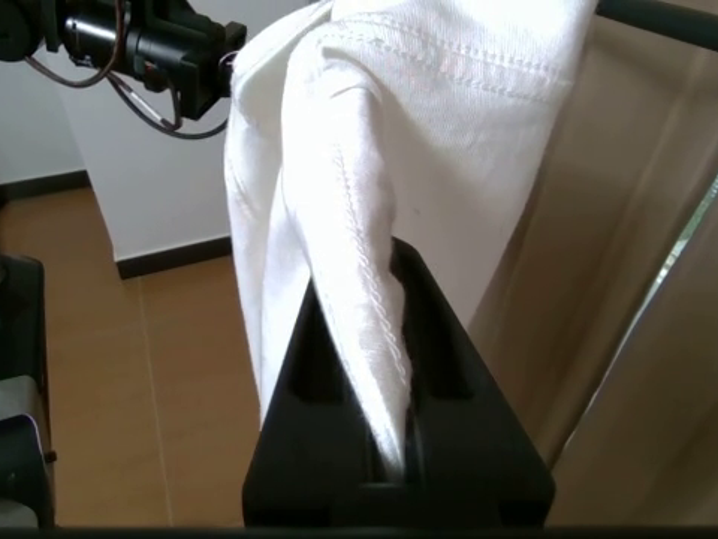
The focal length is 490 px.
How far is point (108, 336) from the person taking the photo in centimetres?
163.6

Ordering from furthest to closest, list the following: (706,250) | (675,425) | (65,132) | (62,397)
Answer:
(65,132) > (62,397) > (675,425) > (706,250)

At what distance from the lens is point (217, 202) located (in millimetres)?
1870

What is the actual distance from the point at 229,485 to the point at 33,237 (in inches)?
59.63

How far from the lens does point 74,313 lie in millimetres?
1707

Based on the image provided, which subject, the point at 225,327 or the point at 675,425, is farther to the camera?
the point at 225,327

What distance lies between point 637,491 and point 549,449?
5.99 inches

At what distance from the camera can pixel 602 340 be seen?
0.763 meters

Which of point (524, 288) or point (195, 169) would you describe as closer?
point (524, 288)

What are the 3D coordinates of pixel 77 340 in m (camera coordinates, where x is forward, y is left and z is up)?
(1.613, 0.986, -0.249)

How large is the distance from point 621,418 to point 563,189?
37.6cm

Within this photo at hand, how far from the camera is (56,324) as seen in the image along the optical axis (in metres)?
1.654

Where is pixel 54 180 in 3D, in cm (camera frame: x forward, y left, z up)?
(211.7, 140.2, 41.1)

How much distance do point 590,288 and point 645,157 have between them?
0.225m

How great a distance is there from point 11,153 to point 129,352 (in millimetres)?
1139

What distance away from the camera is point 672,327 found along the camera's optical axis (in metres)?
0.647

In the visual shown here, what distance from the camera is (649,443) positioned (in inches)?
31.39

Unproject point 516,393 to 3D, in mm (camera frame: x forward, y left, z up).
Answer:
(1063, -342, -269)

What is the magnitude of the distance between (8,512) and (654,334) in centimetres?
74.3

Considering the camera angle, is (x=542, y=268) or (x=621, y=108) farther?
(x=542, y=268)

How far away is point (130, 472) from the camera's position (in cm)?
126.6

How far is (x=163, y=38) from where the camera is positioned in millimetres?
416

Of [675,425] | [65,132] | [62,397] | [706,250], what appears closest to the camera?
[706,250]
